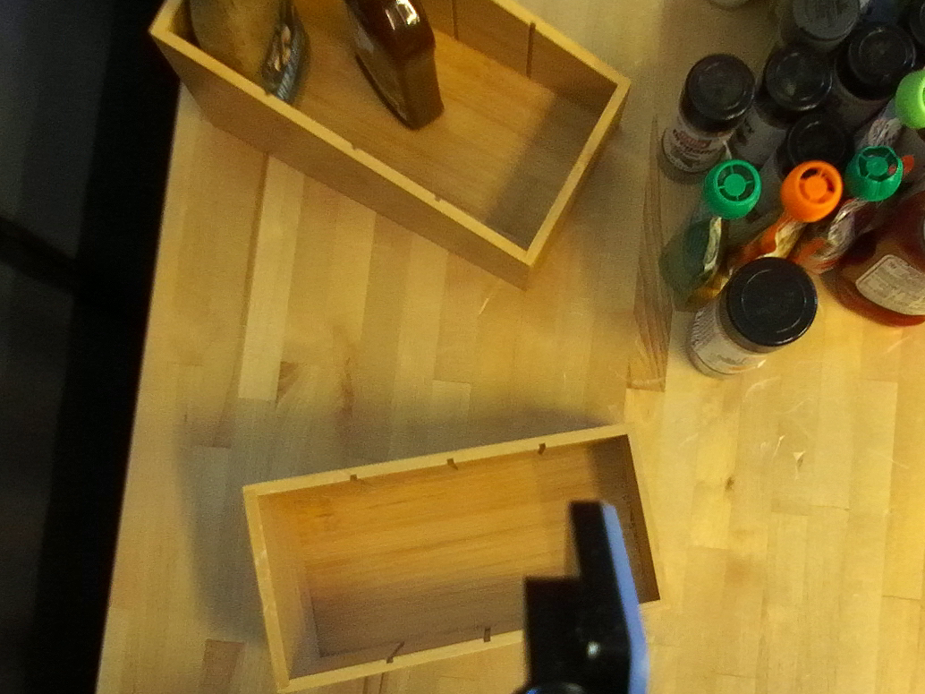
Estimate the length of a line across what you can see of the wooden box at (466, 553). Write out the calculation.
Physical span ≈ 26.2 cm
Edge pixels: (259, 589), (645, 523)
Apparent span = √((645 - 259)² + (589 - 523)²) = 392 px
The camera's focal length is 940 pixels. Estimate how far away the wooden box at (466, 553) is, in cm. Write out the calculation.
Distance from the camera = focal length × physical span / apparent span = 940 × 26.2 / 392 = 62.8 cm
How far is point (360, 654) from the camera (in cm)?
65.8
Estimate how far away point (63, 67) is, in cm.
83.2
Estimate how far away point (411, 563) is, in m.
0.670
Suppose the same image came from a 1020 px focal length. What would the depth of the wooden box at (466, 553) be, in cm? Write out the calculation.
Distance from the camera = focal length × physical span / apparent span = 1020 × 26.2 / 392 = 68.2 cm
